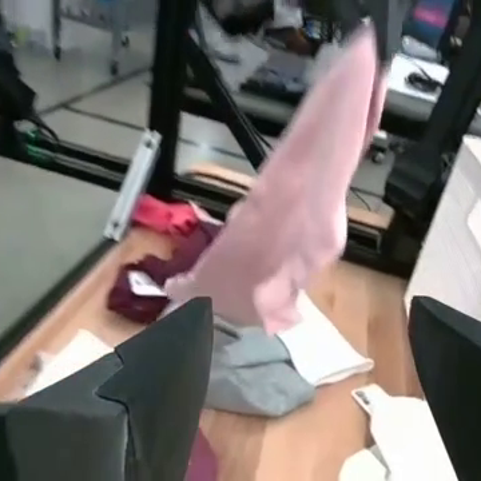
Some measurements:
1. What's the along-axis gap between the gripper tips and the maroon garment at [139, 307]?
284 mm
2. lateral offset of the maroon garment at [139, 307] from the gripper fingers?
Left 140 mm
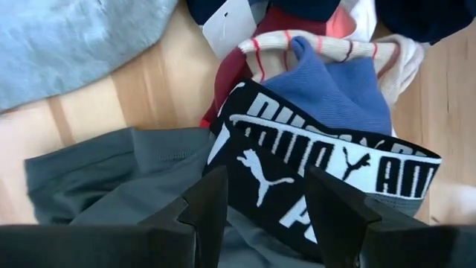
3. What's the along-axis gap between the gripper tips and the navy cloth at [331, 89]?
46 mm
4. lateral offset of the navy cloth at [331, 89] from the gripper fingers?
Right 42 mm
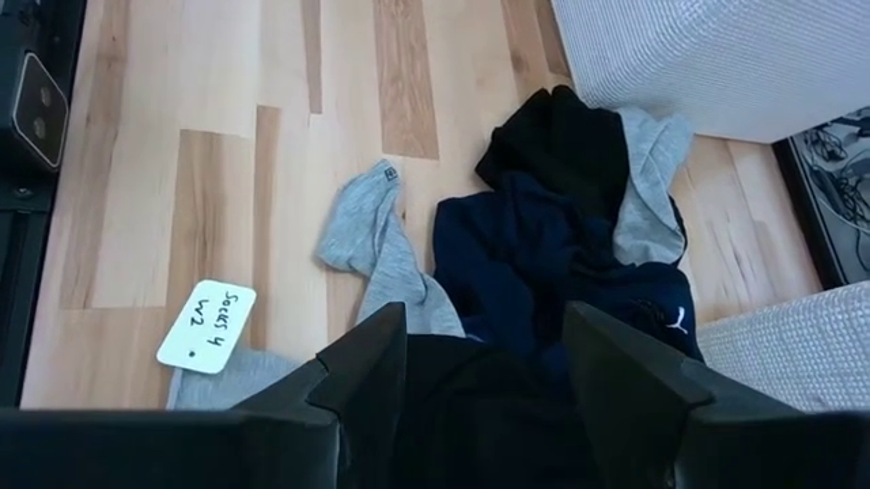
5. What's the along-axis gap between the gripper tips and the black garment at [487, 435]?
82 mm
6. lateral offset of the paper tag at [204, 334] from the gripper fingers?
Left 137 mm
